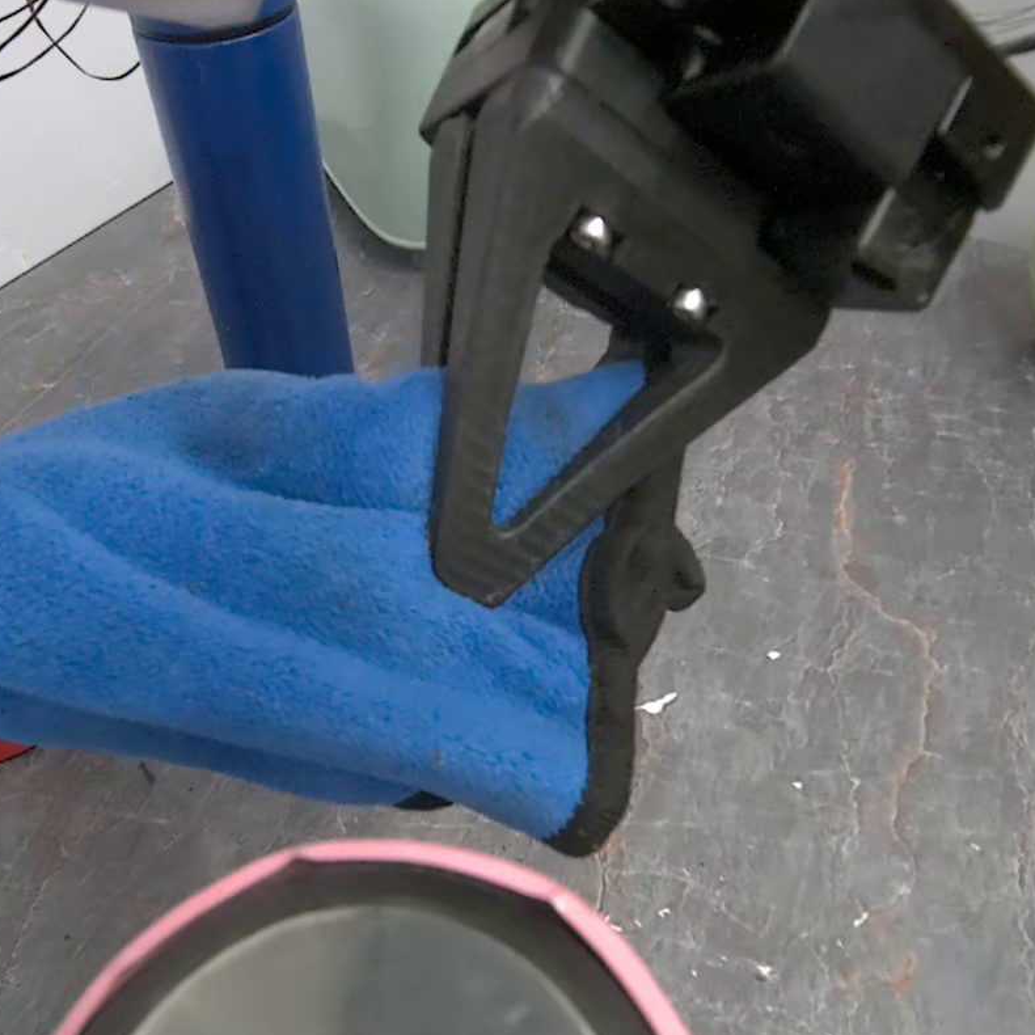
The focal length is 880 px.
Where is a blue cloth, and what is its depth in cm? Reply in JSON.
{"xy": [161, 583], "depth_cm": 15.4}
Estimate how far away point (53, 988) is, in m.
0.30
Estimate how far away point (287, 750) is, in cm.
15.6
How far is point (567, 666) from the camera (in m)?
0.16
